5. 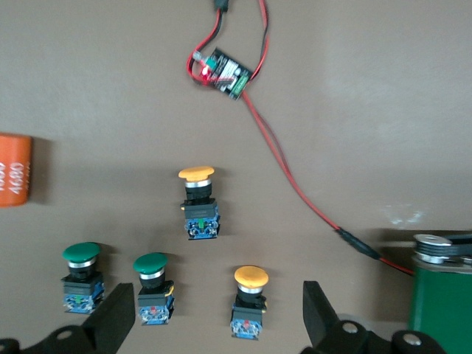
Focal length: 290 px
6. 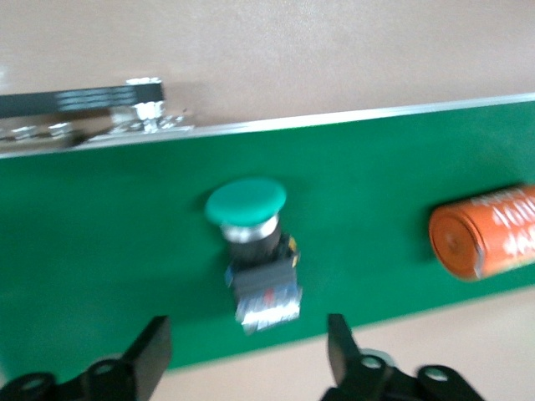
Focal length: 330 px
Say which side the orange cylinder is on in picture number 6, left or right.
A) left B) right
B

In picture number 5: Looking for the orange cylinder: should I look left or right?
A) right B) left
B

